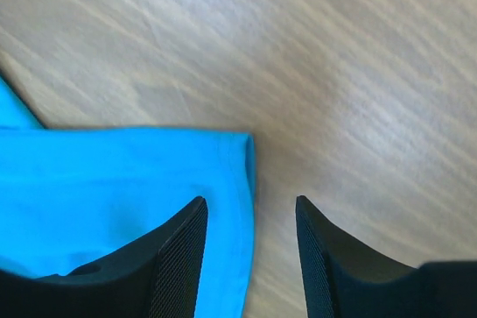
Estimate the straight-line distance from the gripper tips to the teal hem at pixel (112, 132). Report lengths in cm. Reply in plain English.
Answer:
Straight-line range from the fingertips to the teal hem at pixel (112, 132): 9.6cm.
